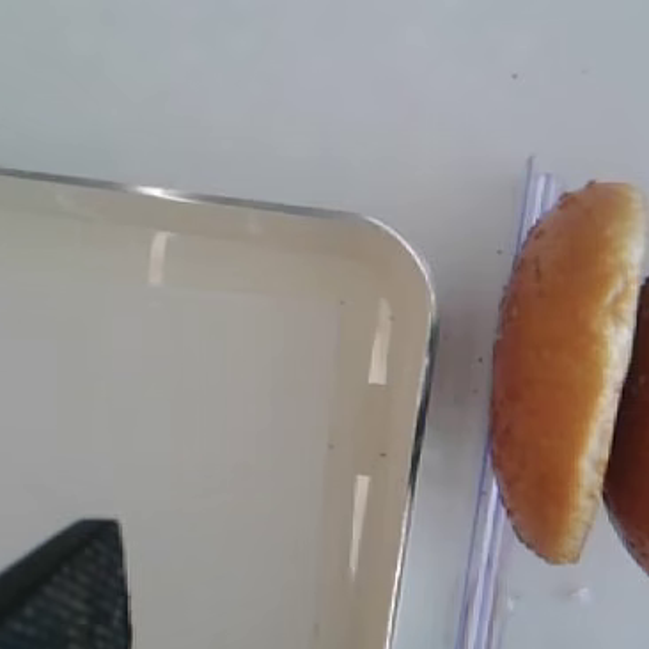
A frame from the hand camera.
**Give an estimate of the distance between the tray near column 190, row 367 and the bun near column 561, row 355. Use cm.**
14.2 centimetres

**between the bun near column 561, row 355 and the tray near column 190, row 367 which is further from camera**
the tray

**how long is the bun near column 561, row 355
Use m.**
0.083 metres

